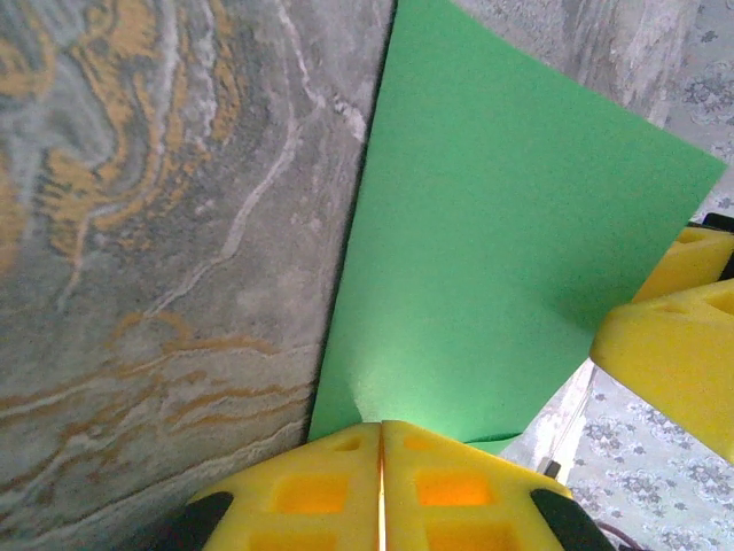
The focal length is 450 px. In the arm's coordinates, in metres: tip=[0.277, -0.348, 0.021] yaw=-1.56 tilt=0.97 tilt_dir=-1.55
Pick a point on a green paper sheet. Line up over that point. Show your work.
Green paper sheet: pixel (521, 203)
Where the gripper would land: (354, 432)
Error right in the image ≈ 0.038 m
Error up in the image ≈ 0.044 m
Image right, in the arm's axes = (cos(yaw), sin(yaw)) = (cos(-1.56), sin(-1.56)) = (0.011, -1.000)
Image up, in the arm's axes = (-sin(yaw), cos(yaw)) = (1.000, 0.011)
Move = error right · image right + error up · image up = 0.038 · (0.011, -1.000) + 0.044 · (1.000, 0.011) = (0.044, -0.038) m
Goal = tip + move = (0.277, -0.348) + (0.044, -0.038) = (0.321, -0.386) m
Distance to move = √(0.044² + (-0.038)²) = 0.058 m
Lined up before moving (within 0.02 m)? 0.058 ≥ 0.02, so no
